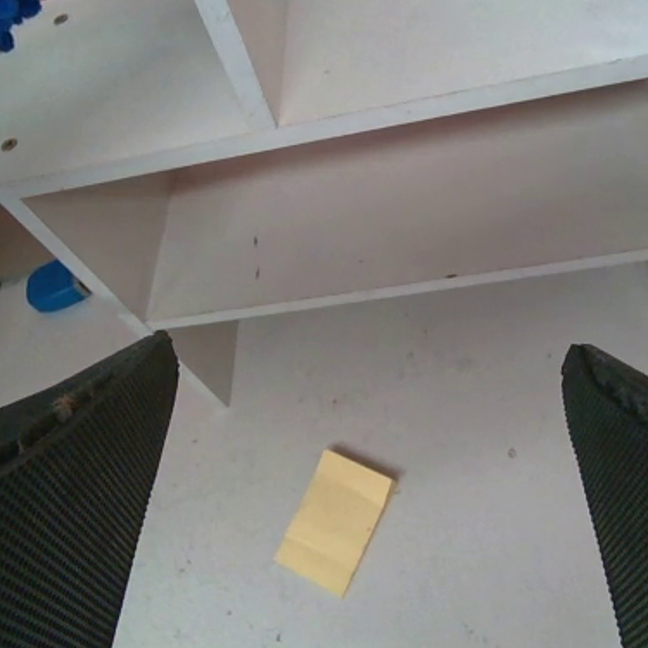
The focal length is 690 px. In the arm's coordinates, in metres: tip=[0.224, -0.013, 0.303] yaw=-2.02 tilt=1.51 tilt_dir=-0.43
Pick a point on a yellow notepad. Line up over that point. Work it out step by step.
Yellow notepad: pixel (330, 531)
Where the gripper would land: (500, 609)
Error right in the picture ≈ -0.100 m
Error up in the picture ≈ 0.047 m
Picture right, in the arm's axes = (cos(yaw), sin(yaw)) = (cos(-2.02), sin(-2.02)) = (-0.434, -0.901)
Picture up, in the arm's axes = (-sin(yaw), cos(yaw)) = (0.901, -0.434)
Move = error right × picture right + error up × picture up = -0.100 × (-0.434, -0.901) + 0.047 × (0.901, -0.434) = (0.086, 0.070) m
Goal = tip + move = (0.224, -0.013) + (0.086, 0.070) = (0.310, 0.057) m
Distance to move = √(0.086² + 0.070²) = 0.111 m
Lined up before the move (within 0.02 m)? 0.111 ≥ 0.02, so no
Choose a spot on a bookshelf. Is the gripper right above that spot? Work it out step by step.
Bookshelf: pixel (495, 85)
Where the gripper would land: (500, 609)
Error right in the picture ≈ 0.035 m
Error up in the picture ≈ 0.140 m
Picture right, in the arm's axes = (cos(yaw), sin(yaw)) = (cos(-2.02), sin(-2.02)) = (-0.434, -0.901)
Picture up, in the arm's axes = (-sin(yaw), cos(yaw)) = (0.901, -0.434)
Move = error right × picture right + error up × picture up = 0.035 × (-0.434, -0.901) + 0.140 × (0.901, -0.434) = (0.111, -0.092) m
Goal = tip + move = (0.224, -0.013) + (0.111, -0.092) = (0.335, -0.105) m
Distance to move = √(0.111² + (-0.092)²) = 0.144 m
Lined up (within 0.02 m)? 0.144 ≥ 0.02, so no
